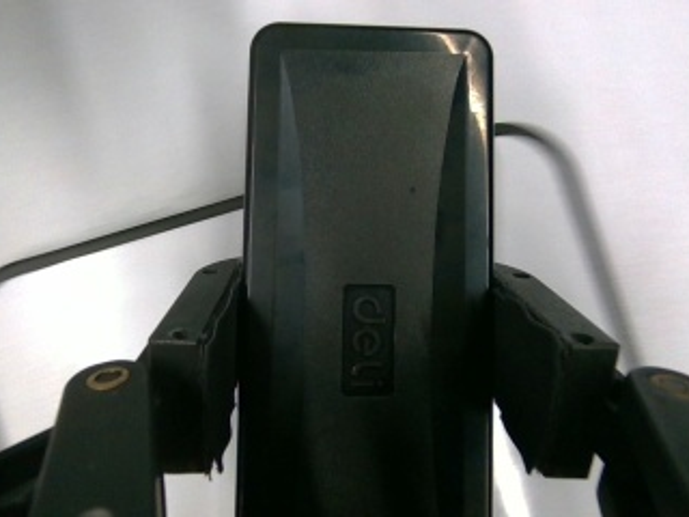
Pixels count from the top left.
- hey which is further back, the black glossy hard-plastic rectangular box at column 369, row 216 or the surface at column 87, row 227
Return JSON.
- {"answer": "surface at column 87, row 227"}
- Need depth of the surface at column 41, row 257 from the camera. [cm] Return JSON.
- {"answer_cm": 11.1}
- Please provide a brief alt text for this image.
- Black Deli-branded object between gripper fingers
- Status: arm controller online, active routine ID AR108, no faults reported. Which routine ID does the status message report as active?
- The active routine ID is AR108.
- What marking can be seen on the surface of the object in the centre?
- The word "deli" appears inside a small rectangular panel on its surface.
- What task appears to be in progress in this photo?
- A gripper appears to be grasping a black rectangular object between its two fingers.
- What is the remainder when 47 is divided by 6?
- The remainder is 5.
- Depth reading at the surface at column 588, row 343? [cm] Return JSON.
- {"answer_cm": 6.6}
